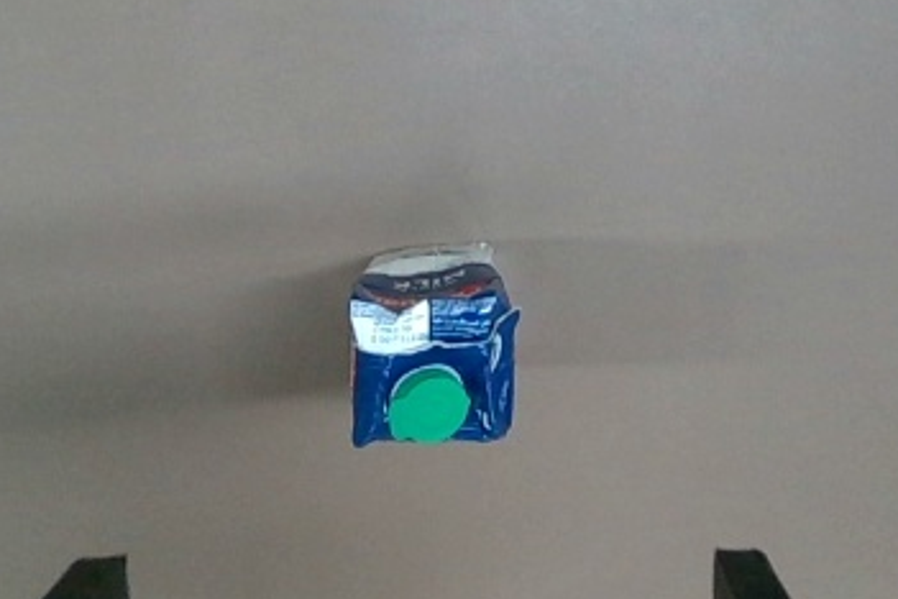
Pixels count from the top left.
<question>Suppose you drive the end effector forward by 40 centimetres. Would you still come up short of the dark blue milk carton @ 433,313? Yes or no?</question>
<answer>No.</answer>
